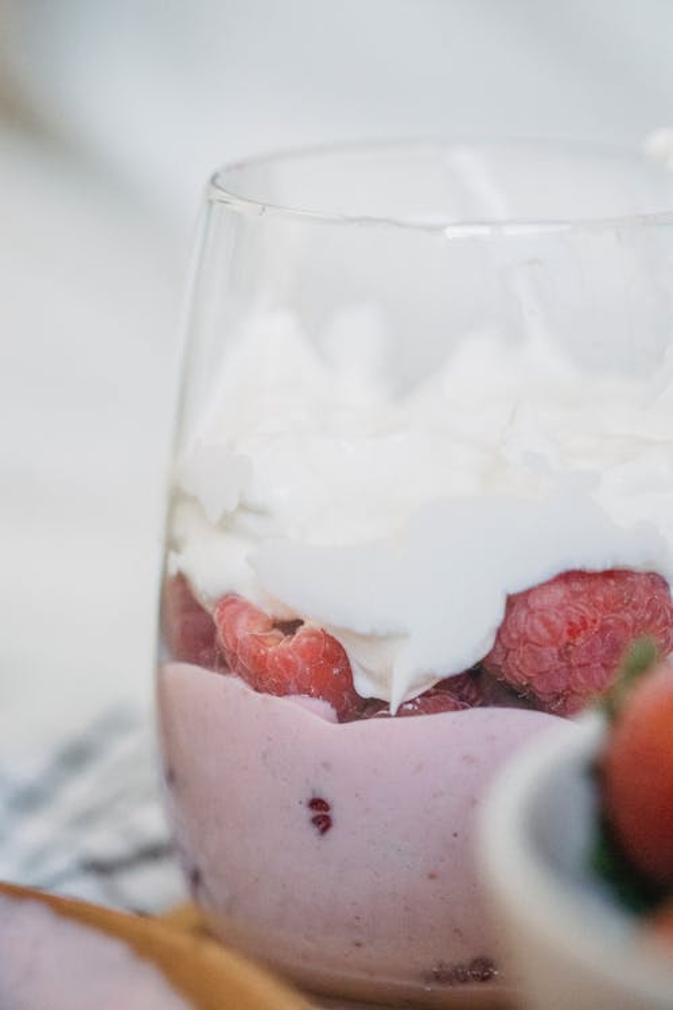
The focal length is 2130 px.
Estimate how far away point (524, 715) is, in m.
0.252
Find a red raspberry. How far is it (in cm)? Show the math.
Location: (286, 656)
Edges: (214, 616), (362, 702)
Apparent span = √((362 - 214)² + (702 - 616)²) = 171 px
True span ≈ 2.1 cm
Distance = focal length · true span / apparent span = 2130 · 2.1 / 171 = 26.2 cm
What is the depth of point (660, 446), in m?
0.265
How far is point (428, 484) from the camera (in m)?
0.257
